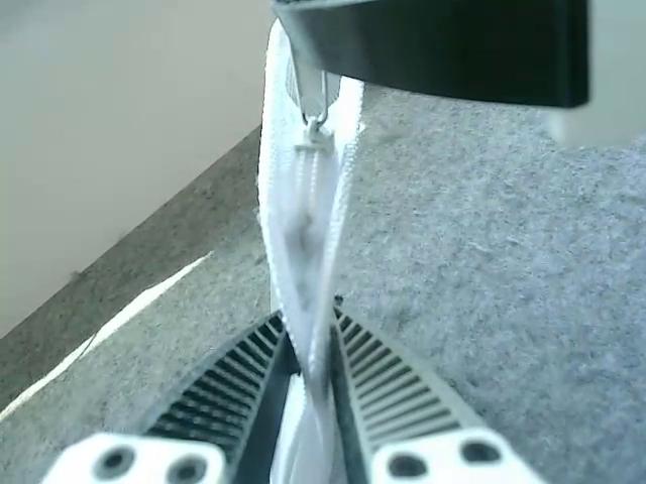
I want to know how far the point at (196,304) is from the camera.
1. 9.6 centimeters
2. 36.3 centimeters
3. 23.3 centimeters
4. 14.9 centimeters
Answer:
2
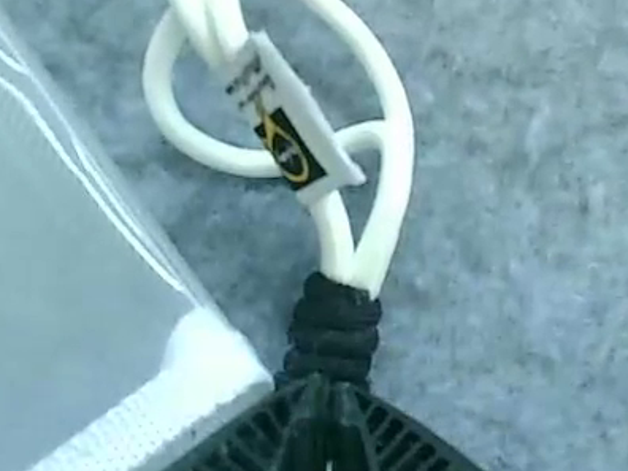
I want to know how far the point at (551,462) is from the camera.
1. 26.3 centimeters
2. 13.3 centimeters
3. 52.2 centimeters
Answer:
2
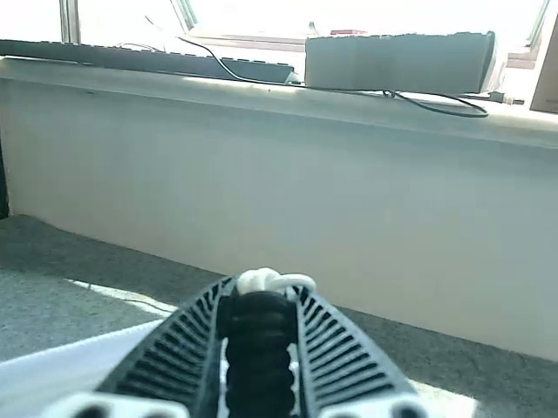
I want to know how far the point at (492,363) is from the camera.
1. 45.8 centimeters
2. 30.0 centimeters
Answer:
1
